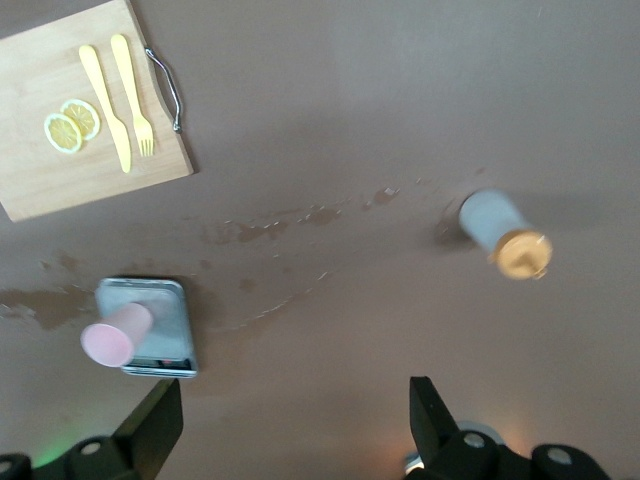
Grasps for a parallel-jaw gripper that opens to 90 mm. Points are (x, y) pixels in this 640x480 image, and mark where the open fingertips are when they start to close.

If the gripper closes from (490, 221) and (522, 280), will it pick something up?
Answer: Yes

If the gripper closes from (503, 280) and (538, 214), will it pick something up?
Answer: Yes

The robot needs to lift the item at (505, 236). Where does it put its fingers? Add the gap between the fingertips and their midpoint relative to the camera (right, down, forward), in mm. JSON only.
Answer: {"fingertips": [[484, 266], [541, 223]], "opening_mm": 76, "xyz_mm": [217, 4, 440]}

